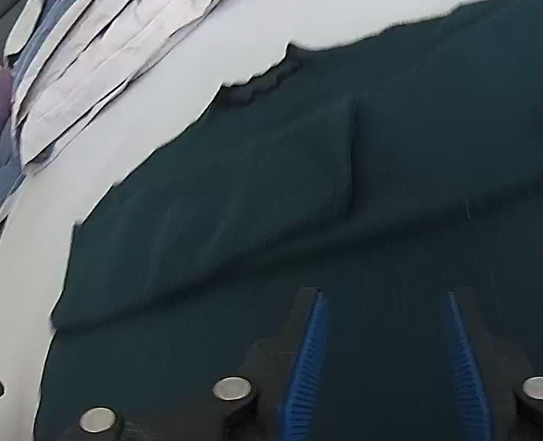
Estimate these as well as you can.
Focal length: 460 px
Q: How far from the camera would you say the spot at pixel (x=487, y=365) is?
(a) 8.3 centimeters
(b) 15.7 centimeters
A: a
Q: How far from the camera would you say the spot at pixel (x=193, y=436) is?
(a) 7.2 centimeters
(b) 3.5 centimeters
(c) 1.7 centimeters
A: a
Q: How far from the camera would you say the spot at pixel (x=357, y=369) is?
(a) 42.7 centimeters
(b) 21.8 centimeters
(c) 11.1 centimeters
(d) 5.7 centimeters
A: b
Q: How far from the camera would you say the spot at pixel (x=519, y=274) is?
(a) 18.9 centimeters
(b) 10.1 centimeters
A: a
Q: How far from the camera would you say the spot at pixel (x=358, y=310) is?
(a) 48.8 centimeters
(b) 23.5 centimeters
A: b
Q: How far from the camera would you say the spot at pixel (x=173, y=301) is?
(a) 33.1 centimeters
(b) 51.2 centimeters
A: a
